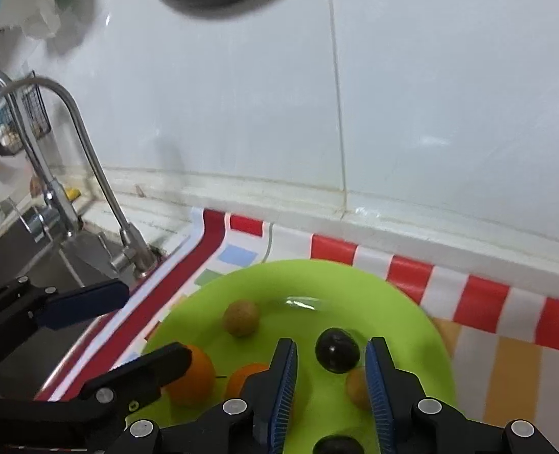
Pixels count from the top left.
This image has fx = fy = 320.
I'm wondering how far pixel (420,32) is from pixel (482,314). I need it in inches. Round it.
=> about 8 inches
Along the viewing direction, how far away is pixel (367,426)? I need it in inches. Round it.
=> about 6 inches
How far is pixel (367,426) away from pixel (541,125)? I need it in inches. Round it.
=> about 9 inches
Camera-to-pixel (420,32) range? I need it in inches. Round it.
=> about 6 inches
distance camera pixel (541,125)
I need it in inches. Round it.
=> about 5 inches
